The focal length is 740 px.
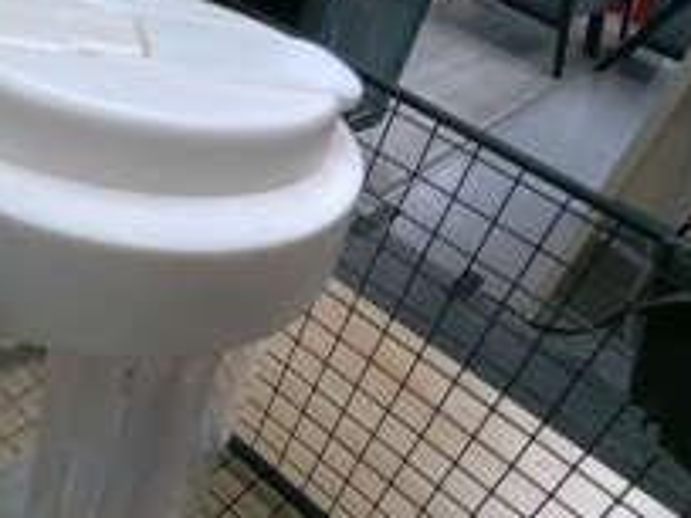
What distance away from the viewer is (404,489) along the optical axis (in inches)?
12.14

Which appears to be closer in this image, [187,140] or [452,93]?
[187,140]

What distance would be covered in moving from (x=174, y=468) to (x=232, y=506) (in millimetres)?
151

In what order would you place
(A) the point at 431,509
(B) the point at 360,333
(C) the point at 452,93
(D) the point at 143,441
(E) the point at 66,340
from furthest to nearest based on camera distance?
(C) the point at 452,93 > (B) the point at 360,333 > (A) the point at 431,509 > (D) the point at 143,441 > (E) the point at 66,340

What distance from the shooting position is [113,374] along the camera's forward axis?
110mm

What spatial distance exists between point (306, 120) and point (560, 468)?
0.931 feet

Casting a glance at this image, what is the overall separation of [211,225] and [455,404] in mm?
279

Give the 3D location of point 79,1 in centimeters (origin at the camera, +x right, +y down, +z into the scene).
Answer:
(-4.6, -4.5, 12.0)

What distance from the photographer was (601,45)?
3.696 metres

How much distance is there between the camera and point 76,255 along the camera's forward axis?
0.296ft

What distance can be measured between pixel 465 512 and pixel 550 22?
3121mm

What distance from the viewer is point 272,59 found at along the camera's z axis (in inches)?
5.05

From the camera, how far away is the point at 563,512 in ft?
1.086

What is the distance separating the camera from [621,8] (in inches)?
147.40

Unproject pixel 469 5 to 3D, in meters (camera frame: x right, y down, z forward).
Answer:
(0.580, -1.227, 3.621)

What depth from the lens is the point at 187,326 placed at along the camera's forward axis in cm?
10.1

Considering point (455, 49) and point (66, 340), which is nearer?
point (66, 340)

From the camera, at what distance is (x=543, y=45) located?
3421mm

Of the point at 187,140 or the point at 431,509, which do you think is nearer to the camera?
the point at 187,140

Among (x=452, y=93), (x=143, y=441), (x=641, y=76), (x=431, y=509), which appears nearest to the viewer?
(x=143, y=441)

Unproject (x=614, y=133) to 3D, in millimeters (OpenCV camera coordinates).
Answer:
(933, -449, 2766)

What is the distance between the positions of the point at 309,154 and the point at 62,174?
38 millimetres

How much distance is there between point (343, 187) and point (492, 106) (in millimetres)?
2582
